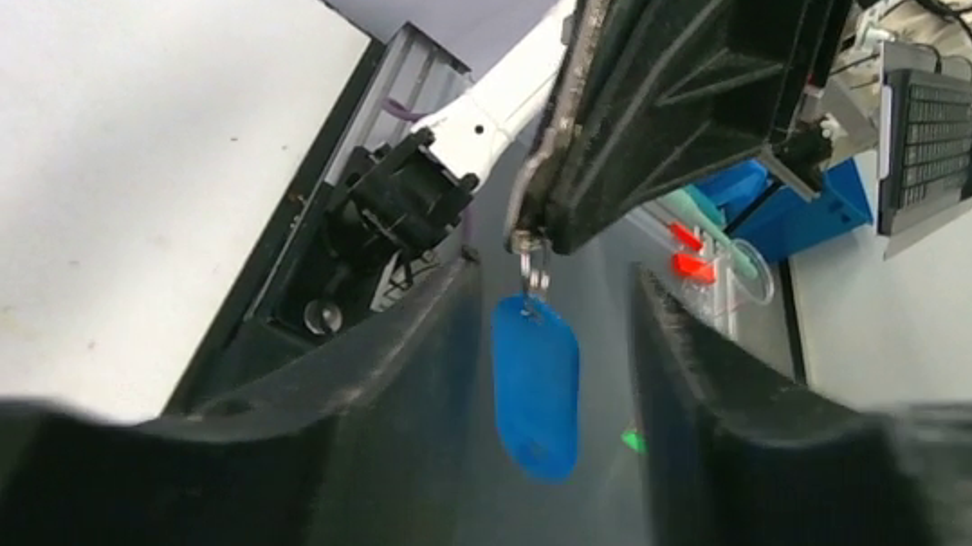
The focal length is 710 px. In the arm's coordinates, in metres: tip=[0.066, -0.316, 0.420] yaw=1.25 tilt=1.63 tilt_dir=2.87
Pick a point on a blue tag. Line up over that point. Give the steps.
Blue tag: pixel (534, 345)
Where the gripper would land: (549, 271)
Gap right in the image ≈ 0.001 m
Gap up in the image ≈ -0.015 m
Image right, in the arm's axes = (cos(yaw), sin(yaw)) = (cos(1.25), sin(1.25)) = (0.315, 0.949)
Image up, in the arm's axes = (-sin(yaw), cos(yaw)) = (-0.949, 0.315)
Move = gap right × image right + gap up × image up = 0.001 × (0.315, 0.949) + (-0.015) × (-0.949, 0.315) = (0.015, -0.004) m
Target = tip + move = (0.066, -0.316) + (0.015, -0.004) = (0.081, -0.320) m
Distance to move = √(0.015² + (-0.004)²) = 0.016 m
Lined up before the move (within 0.02 m)? 0.016 < 0.02, so yes
